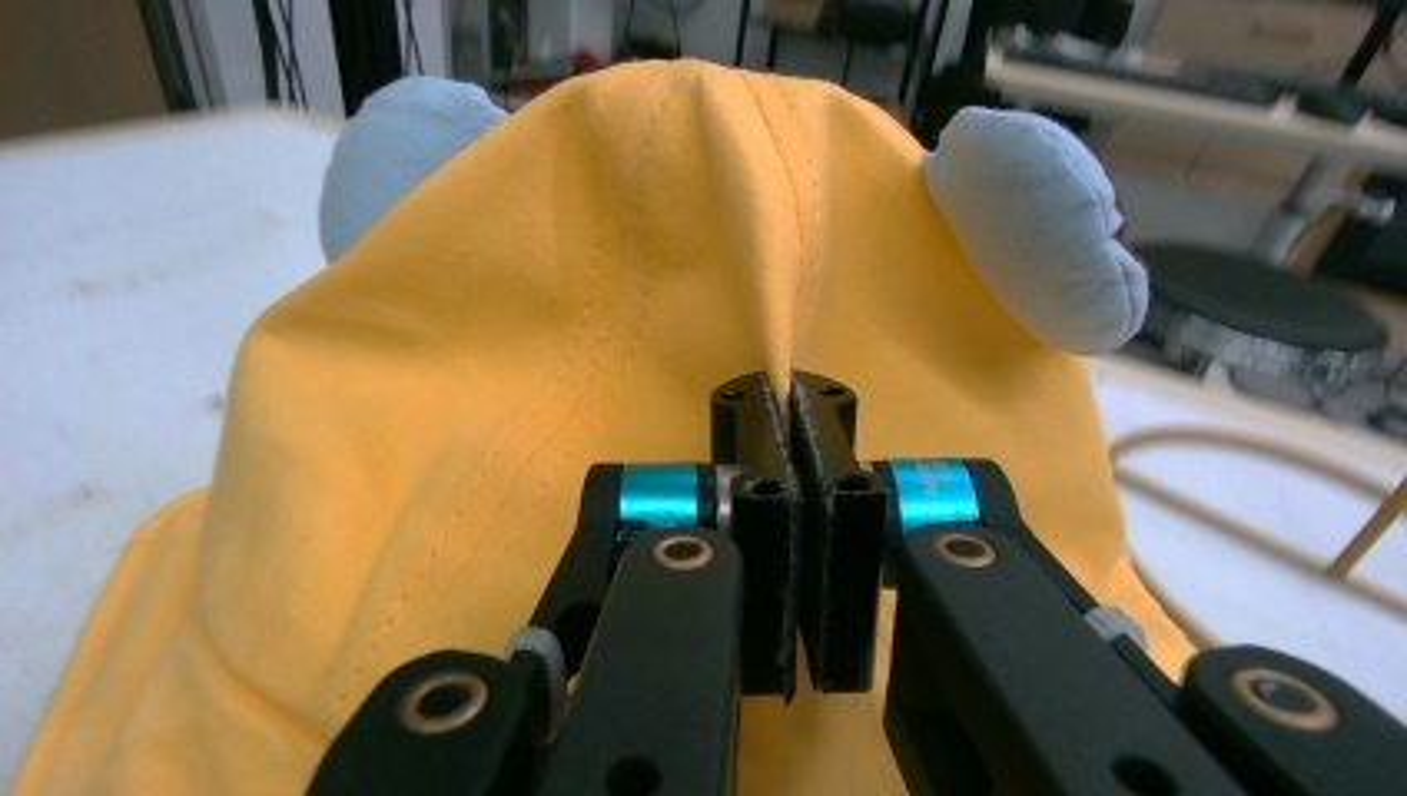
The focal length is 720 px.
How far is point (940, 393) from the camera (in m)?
0.16
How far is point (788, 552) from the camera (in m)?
0.08
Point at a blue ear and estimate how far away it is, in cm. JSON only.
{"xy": [1017, 180], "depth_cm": 13.7}
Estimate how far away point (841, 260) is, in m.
0.16
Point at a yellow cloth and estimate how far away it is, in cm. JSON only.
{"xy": [681, 237], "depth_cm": 14.3}
